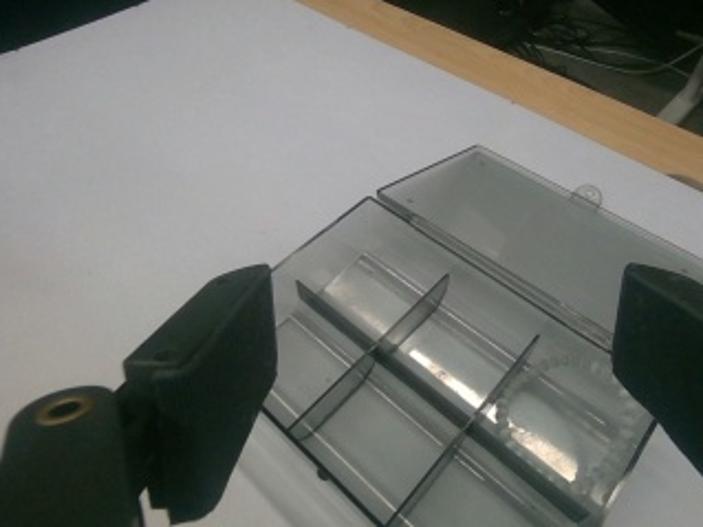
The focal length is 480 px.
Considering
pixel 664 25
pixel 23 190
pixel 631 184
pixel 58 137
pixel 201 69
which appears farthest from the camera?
pixel 664 25

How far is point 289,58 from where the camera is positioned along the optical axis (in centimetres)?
46.4

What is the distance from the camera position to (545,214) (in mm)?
316

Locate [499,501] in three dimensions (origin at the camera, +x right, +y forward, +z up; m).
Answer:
(0.066, 0.209, -0.107)

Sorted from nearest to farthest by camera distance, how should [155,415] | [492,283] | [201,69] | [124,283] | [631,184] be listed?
[155,415] < [492,283] < [124,283] < [631,184] < [201,69]

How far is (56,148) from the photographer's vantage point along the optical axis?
39.3 cm

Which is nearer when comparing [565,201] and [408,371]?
[408,371]

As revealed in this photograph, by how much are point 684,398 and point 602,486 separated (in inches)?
6.05

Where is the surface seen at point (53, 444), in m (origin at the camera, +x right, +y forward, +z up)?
(-0.033, 0.057, -0.020)

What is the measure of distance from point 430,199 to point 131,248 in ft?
0.659

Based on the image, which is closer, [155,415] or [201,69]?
[155,415]

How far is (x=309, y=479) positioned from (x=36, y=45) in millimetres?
509

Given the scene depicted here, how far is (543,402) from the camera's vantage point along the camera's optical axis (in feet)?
0.767

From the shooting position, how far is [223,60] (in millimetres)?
467

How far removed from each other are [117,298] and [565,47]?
2.031m

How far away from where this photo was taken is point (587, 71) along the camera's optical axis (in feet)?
5.714

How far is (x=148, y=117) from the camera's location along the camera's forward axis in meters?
0.413

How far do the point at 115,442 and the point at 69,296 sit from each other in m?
0.283

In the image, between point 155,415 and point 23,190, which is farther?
point 23,190

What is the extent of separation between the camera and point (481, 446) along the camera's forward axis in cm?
22.3

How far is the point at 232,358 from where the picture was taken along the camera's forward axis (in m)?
0.079

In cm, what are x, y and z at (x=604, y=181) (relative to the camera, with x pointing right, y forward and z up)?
(18.4, 33.2, 5.9)

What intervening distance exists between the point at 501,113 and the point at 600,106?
10.4 cm
